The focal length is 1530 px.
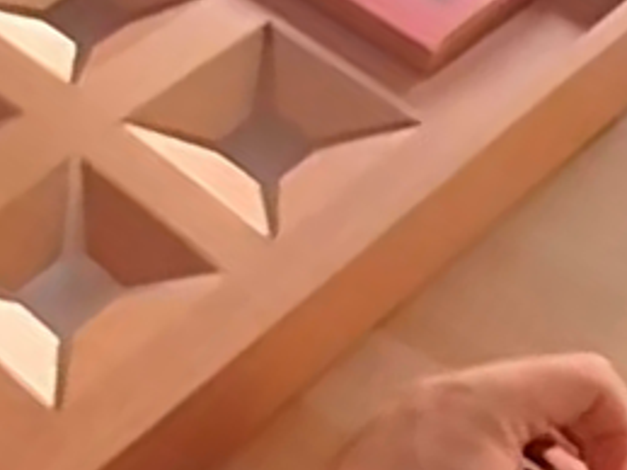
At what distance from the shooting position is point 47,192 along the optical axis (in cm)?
60.1

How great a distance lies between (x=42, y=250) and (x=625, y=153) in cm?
25.6

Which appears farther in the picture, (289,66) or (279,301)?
(289,66)

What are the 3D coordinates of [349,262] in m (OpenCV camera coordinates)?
(0.013, 0.010, 0.561)

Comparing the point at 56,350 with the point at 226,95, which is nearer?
the point at 56,350

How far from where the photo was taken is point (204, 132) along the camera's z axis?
0.642 m

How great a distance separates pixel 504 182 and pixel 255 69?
11.7 centimetres

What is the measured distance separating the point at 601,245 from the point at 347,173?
0.111 m

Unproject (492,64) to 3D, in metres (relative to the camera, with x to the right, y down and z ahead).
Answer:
(0.075, -0.072, 0.655)

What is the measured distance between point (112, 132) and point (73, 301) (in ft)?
0.237

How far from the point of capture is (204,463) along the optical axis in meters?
0.562

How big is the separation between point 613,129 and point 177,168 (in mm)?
199

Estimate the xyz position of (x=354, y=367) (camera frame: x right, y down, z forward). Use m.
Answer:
(0.016, 0.051, 0.595)

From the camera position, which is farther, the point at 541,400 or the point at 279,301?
the point at 279,301

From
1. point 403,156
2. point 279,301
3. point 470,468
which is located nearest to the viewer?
point 470,468

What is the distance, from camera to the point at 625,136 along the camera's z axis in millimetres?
680

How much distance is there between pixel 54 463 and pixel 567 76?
10.31 inches

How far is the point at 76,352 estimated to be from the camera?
0.555 metres

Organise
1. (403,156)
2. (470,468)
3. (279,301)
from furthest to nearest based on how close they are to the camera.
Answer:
(403,156) > (279,301) > (470,468)

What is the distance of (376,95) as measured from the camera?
648mm

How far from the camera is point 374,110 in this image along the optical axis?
2.116 feet

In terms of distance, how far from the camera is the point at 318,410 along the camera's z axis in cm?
58.3

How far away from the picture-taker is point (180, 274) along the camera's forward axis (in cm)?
58.8
